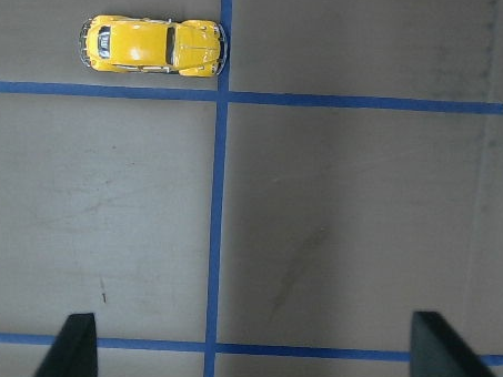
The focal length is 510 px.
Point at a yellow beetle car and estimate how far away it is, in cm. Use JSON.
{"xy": [117, 43], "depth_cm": 41.8}
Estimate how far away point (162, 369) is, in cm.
49.7
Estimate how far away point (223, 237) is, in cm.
48.0
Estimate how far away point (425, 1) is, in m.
0.45
